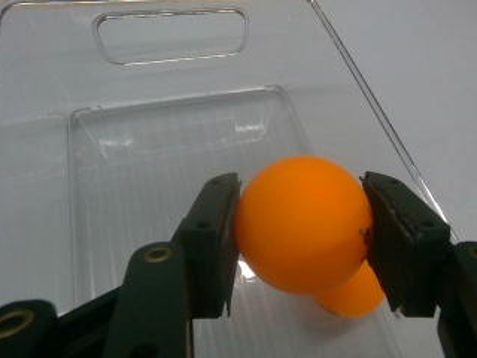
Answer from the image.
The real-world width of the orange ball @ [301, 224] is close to 3.6 cm.
